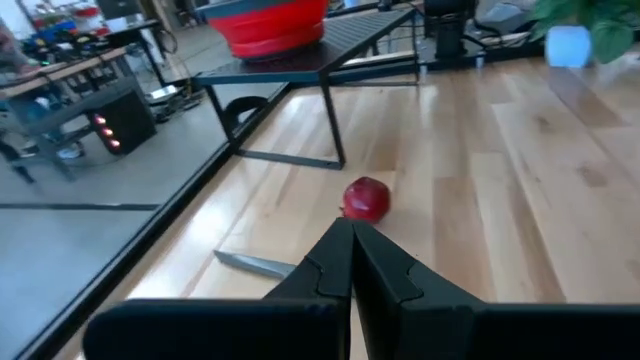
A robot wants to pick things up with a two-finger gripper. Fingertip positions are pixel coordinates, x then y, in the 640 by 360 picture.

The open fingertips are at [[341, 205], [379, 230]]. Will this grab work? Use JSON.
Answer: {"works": true}

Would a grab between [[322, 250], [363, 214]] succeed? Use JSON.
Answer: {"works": false, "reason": "finger_hits_object"}

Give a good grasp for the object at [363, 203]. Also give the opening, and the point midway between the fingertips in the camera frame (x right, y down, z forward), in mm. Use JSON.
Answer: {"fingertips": [[335, 216], [403, 205]], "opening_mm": 71, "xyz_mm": [48, 29, 335]}

